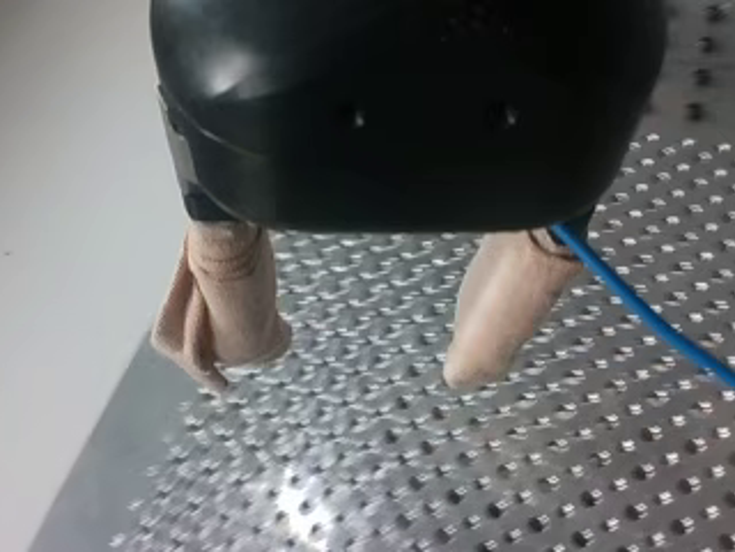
[request] Give the depth of point (74, 201) relative to the camera.
[reply] 0.53 m
[request] Quick one: point (1, 203) nearer the lens than point (118, 37)?
[reply] yes
[request] What's the length of the vector from point (35, 350) to point (155, 240)?
[reply] 0.11 m
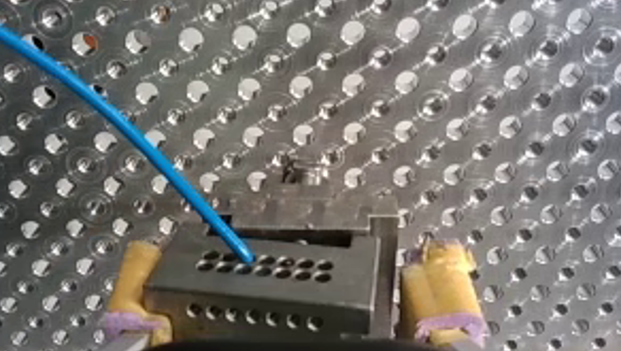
[request] Give the depth of point (330, 109) relative to the camera.
[reply] 0.25 m
[request] What's the length of the vector from point (583, 277) to point (405, 243)?
[reply] 0.08 m
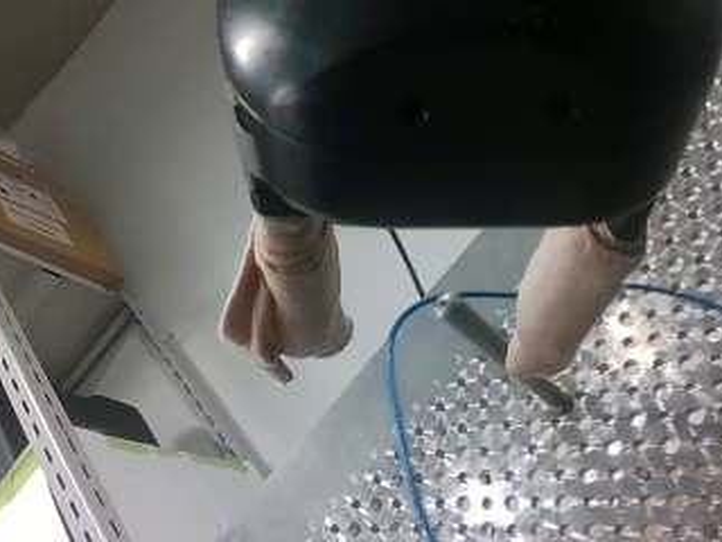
[request] Give the depth of point (224, 260) relative to the camera.
[reply] 1.56 m
[request] What's the length of the vector from point (224, 260) to point (111, 186)?
[reply] 0.51 m
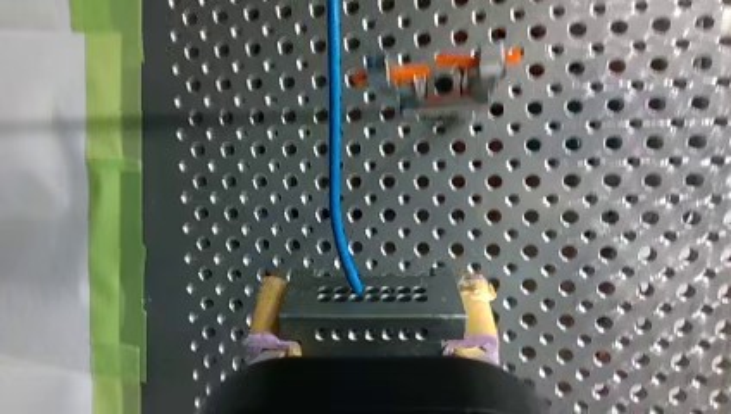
[request] Give the depth of point (506, 276) relative to the camera.
[reply] 0.30 m
[request] What's the length of the vector from point (506, 276) to point (445, 245)?
[reply] 0.04 m
